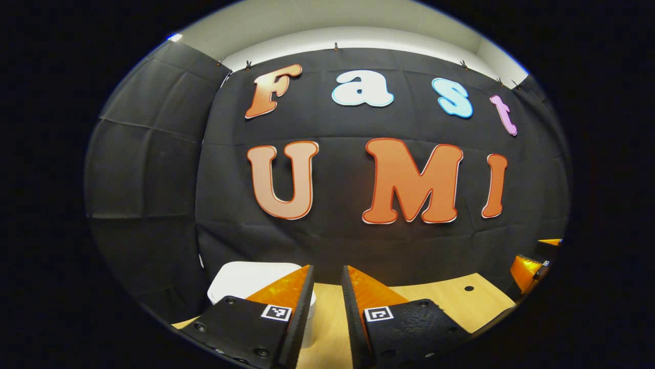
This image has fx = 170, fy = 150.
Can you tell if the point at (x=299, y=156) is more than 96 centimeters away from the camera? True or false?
False.

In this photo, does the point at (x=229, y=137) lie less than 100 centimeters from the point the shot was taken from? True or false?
True.

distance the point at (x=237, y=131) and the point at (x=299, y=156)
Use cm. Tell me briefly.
Looks like 40.1 centimeters.

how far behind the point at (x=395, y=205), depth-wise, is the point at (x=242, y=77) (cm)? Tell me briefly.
Around 19.4 centimeters, I think.

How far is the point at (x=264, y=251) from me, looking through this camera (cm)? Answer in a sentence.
That's 67.0 centimeters.

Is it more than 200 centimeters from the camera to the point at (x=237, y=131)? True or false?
False.

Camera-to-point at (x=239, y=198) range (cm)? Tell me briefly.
About 66.6 centimeters.

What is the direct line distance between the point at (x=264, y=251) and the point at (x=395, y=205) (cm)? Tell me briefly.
Straight line: 61.0 centimeters.

